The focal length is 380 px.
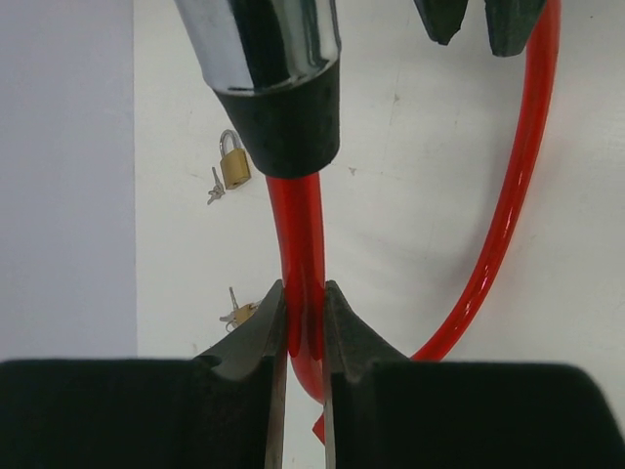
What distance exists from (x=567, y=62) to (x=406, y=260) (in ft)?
0.47

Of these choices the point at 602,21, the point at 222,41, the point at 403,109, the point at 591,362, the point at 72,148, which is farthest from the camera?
the point at 72,148

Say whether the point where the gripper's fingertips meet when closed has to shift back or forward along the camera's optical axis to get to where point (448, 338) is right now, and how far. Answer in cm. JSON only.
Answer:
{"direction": "forward", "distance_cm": 8.8}

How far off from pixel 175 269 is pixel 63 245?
0.17 m

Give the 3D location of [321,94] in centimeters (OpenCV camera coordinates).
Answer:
(0.1, -2.9, 7.4)

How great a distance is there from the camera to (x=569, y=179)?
0.19 metres

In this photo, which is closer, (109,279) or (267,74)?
(267,74)

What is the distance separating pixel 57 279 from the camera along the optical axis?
0.56 meters

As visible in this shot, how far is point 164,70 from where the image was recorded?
485mm

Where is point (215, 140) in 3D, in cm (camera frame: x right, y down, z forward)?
(-11.1, -11.0, 42.0)

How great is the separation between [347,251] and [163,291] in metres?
0.38

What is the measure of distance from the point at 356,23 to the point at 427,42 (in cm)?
6.2

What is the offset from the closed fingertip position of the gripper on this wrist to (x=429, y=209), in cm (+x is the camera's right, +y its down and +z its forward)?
(7.9, -3.9, 10.2)

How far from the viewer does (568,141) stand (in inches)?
7.53

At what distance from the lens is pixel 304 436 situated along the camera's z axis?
1.229 feet

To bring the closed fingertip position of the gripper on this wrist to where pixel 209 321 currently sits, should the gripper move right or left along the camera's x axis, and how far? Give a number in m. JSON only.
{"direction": "left", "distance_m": 0.131}

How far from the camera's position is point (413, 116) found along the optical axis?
250 mm

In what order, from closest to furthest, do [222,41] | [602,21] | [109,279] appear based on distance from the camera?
[222,41] < [602,21] < [109,279]

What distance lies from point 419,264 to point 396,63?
0.447ft

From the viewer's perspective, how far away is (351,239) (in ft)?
0.99

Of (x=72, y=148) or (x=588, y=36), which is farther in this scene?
(x=72, y=148)

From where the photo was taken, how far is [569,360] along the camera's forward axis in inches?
8.01

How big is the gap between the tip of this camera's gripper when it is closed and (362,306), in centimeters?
16.1

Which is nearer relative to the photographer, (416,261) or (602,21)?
(602,21)

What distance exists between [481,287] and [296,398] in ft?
0.76

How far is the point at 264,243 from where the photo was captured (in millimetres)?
381

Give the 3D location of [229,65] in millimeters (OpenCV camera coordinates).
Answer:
(-16, -32, 69)
